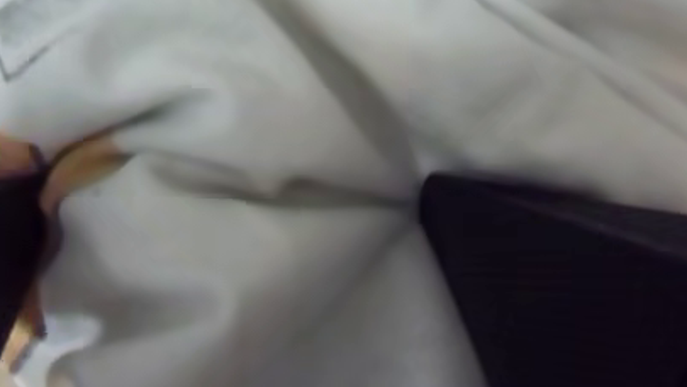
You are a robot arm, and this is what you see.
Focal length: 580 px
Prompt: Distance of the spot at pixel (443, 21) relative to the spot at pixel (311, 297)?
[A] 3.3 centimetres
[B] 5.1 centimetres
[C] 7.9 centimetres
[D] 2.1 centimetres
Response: [B]

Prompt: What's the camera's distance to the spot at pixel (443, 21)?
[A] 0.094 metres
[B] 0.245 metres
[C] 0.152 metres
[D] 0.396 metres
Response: [A]

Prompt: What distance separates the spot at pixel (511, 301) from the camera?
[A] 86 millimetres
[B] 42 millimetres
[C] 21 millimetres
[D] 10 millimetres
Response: [A]

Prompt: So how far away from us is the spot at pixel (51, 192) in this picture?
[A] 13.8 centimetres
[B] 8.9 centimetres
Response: [B]

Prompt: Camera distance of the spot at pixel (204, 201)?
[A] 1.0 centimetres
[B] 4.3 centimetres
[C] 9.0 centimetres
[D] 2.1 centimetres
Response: [C]

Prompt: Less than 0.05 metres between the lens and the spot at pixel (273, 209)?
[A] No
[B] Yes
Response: [A]

